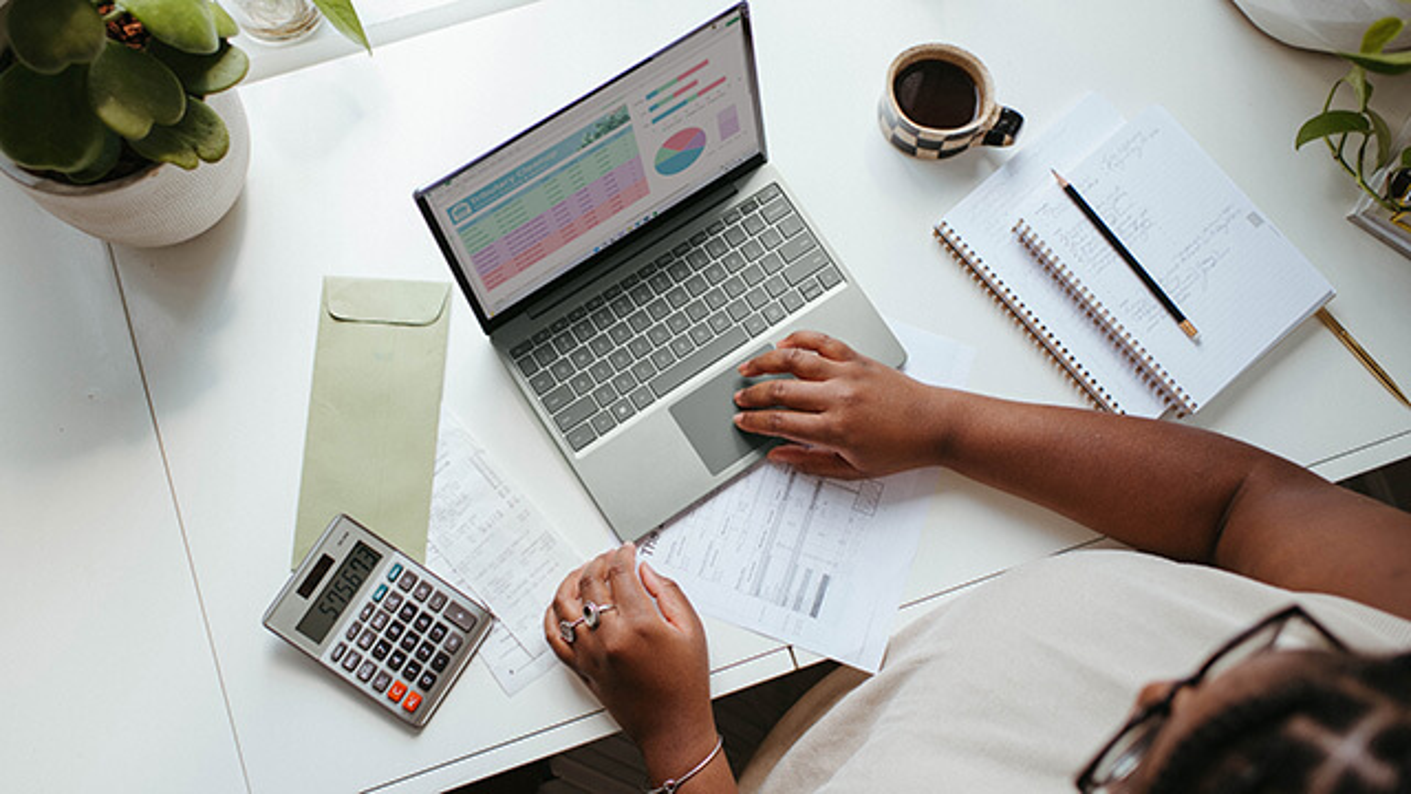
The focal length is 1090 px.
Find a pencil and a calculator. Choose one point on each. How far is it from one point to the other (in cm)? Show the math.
Pencil: pixel (1127, 256), depth ≈ 86.7 cm
Calculator: pixel (380, 620), depth ≈ 79.2 cm
Difference in the image plane ≈ 63.3 cm
Depth difference = 86.7 − 79.2 = 7.5 cm
Total distance = √(difference in the image plane² + depth difference²) = √(63.3² + 7.5²) = 63.7 cm
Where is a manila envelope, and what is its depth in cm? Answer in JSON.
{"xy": [373, 411], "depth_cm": 82.8}
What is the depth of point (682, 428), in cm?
83.1
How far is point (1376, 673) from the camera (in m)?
0.469
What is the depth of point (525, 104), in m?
0.894
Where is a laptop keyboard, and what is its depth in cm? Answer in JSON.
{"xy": [673, 316], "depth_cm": 84.8}
